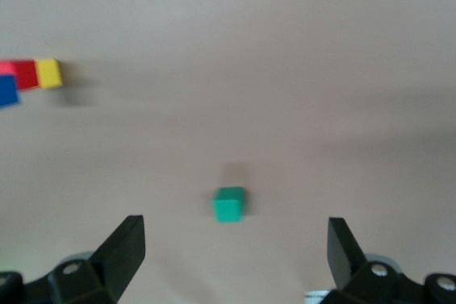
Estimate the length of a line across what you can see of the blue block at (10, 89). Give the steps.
True span ≈ 4.8 cm
Opposite edges: (10, 75), (10, 105)
Apparent span = 105 - 75 = 30 px
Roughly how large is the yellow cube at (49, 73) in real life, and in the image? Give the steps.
True span ≈ 5.0 cm
Opposite edges: (47, 60), (51, 87)
Apparent span = sqrt((51 - 47)^2 + (87 - 60)^2) = 27 px
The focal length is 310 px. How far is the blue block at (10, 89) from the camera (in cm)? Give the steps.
Depth = focal length * true span / apparent span = 310 * 4.8 / 30 = 49.6 cm
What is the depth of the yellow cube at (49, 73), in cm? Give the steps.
Depth = focal length * true span / apparent span = 310 * 5.0 / 27 = 57.4 cm
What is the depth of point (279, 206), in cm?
62.4
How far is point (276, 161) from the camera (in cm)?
59.8
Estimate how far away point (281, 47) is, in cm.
54.0
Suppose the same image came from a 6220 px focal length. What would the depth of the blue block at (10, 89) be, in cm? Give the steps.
Depth = focal length * true span / apparent span = 6220 * 4.8 / 30 = 995.2 cm
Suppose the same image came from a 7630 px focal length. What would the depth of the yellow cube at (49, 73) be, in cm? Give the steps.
Depth = focal length * true span / apparent span = 7630 * 5.0 / 27 = 1413.0 cm
